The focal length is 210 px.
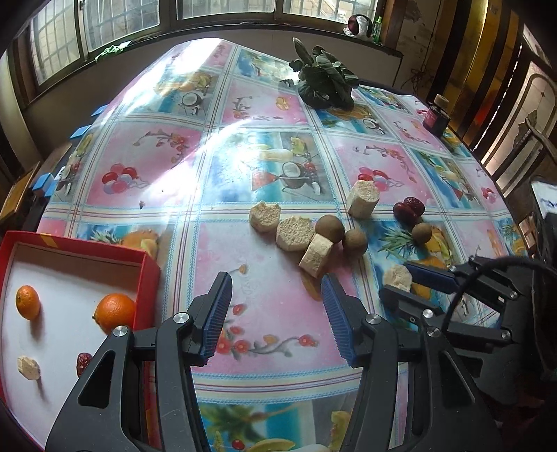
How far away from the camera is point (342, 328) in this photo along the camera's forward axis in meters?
0.081

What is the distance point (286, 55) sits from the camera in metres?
0.882

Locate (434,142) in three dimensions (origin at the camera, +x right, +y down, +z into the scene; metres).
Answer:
(0.332, -0.177, 0.330)

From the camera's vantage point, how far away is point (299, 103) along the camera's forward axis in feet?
1.086

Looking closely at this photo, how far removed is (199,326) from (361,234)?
0.455 ft

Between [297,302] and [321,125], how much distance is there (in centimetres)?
25.4

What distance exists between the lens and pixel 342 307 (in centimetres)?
8.8

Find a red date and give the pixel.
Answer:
(84,362)

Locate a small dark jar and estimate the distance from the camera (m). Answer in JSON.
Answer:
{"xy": [435, 116], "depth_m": 0.324}

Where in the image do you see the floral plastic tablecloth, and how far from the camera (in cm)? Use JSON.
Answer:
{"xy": [265, 264], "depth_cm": 16.6}

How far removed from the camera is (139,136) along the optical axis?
0.704 feet

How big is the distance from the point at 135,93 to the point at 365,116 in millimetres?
399

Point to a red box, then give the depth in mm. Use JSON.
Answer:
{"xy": [148, 278], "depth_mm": 129}

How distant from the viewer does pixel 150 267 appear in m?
0.134

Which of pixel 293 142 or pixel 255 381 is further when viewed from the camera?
pixel 293 142

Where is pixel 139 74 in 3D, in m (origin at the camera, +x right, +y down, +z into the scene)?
(-0.263, -0.293, 0.269)

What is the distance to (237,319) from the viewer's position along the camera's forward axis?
0.461 feet

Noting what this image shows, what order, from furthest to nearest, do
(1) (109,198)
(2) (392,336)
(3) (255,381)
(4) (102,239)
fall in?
1. (1) (109,198)
2. (4) (102,239)
3. (3) (255,381)
4. (2) (392,336)

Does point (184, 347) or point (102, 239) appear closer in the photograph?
point (184, 347)

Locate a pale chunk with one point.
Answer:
(30, 367)

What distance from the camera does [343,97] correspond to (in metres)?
0.322

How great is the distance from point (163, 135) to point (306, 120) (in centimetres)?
20.6
